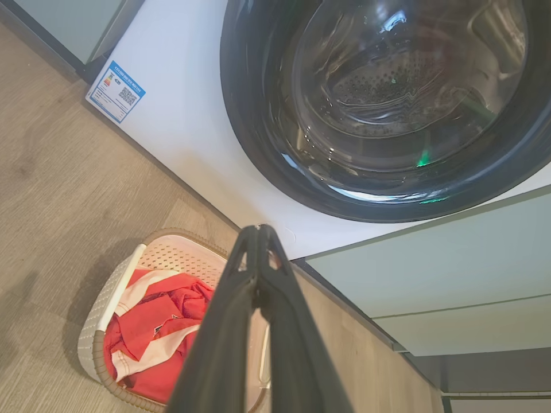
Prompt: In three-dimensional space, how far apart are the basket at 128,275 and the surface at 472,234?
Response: Approximately 65.2 centimeters.

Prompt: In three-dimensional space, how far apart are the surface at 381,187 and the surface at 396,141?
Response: Approximately 8.1 centimeters.

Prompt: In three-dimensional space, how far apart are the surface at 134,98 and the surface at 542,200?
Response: Approximately 75.5 centimeters.

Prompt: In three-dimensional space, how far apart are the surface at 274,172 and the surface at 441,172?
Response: Approximately 27.1 centimeters.

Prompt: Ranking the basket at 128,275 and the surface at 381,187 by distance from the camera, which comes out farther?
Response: The surface at 381,187.

